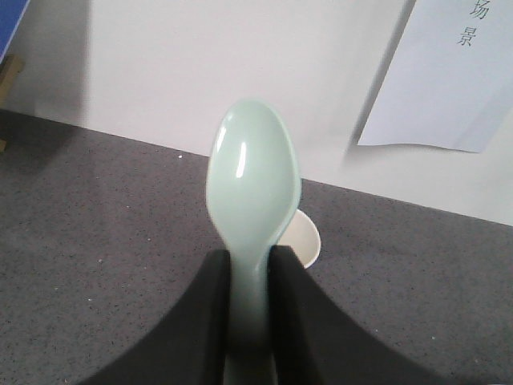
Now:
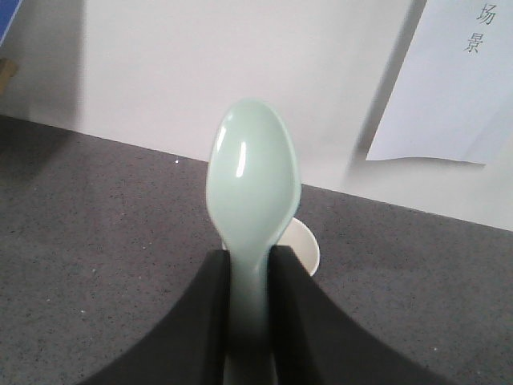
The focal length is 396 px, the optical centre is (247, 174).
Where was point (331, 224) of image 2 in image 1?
[332, 218]
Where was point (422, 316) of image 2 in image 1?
[420, 306]
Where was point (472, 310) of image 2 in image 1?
[470, 301]
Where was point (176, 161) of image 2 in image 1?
[180, 156]
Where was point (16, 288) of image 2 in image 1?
[25, 277]
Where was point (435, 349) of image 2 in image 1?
[433, 338]
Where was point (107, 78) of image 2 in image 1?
[112, 74]
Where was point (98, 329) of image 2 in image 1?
[105, 316]
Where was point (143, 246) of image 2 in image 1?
[148, 238]
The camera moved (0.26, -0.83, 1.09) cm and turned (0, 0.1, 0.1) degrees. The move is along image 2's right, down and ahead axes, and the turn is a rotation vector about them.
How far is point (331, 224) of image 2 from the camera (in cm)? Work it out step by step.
Same point in image 1: (332, 218)
Lens distortion: small
Without the rotation = (332, 218) rotated by (0, -0.1, -0.1) degrees = (331, 218)
Shift in y = 218 - 224 = -6 px, too small to triangulate
Depth ≈ 56.8 cm
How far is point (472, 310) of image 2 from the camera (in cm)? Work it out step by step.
Same point in image 1: (470, 301)
Lens distortion: small
Without the rotation = (470, 301) rotated by (0, -0.1, -0.1) degrees = (469, 300)
Shift in y = 300 - 310 = -10 px
Pixels from centre = 300 - 174 = 126 px
Depth = (focal length * move down - pixels from centre * move ahead) / shift = (396 * (-0.83) - 126 * 1.09) / (-10) = (-328.68 - 137.34) / (-10) = -466.02 / (-10) = 46.6 cm
